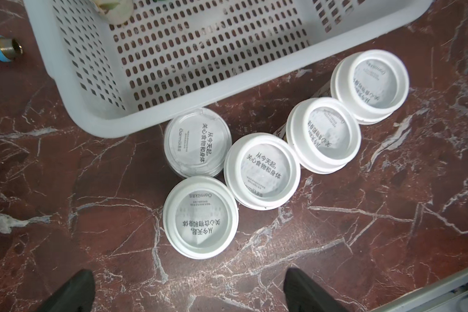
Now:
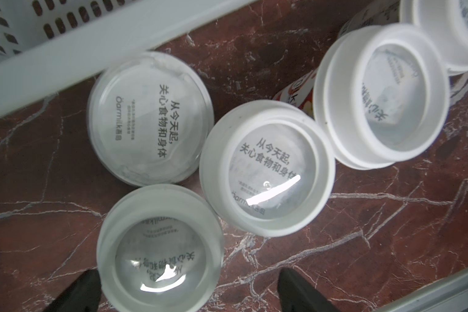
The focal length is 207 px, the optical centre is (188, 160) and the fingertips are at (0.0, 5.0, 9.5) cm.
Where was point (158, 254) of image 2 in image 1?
[199, 217]
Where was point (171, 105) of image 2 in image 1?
[208, 134]
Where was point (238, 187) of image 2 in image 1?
[246, 179]
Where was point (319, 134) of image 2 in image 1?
[289, 149]
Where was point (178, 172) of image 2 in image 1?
[212, 171]
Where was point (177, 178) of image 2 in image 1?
[211, 174]
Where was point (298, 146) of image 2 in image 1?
[280, 157]
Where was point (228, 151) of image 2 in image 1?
[240, 156]
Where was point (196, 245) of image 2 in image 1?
[221, 214]
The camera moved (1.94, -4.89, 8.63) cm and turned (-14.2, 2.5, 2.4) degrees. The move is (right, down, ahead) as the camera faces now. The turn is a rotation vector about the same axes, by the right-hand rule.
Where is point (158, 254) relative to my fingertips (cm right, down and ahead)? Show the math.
Match in image 1: (199, 217)
Lens distortion: small
Without the rotation = (199, 217) rotated by (14.2, -2.5, -2.4) degrees = (191, 164)
Disparity in y = 164 - 254 = -90 px
Pixels from centre = 164 - 160 = 4 px
Depth = (focal length * move down - pixels from centre * move ahead) / disparity = (207 * (-4.89) - 4 * 8.63) / (-90) = (-1012.23 - 34.52) / (-90) = -1046.75 / (-90) = 11.6 cm
Right of the camera: about -1.7 cm
Down from the camera: about 5.0 cm
Offset = (right, down, depth) - fingertips = (-1.7, 5.0, 11.6) - (0.0, 5.0, 9.5) = (-1.7, 0.0, 2.1) cm
Between the fingers? no
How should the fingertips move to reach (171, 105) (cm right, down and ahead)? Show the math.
Match in image 1: (208, 134)
Lens distortion: small
Without the rotation = (208, 134) rotated by (14.2, -2.5, -2.4) degrees = (198, 79)
Disparity in x = 198 - 171 = 27 px
Pixels from centre = 198 - 188 = 10 px
Depth = (focal length * move right - pixels from centre * move ahead) / disparity = (207 * 1.94 - 10 * 8.63) / 27 = (401.58 - 86.3) / 27 = 315.28 / 27 = 11.7 cm
Right of the camera: about -1.0 cm
Down from the camera: about -2.9 cm
Offset = (right, down, depth) - fingertips = (-1.0, -2.9, 11.7) - (0.0, 5.0, 9.5) = (-1.0, -7.9, 2.2) cm
Between the fingers? no
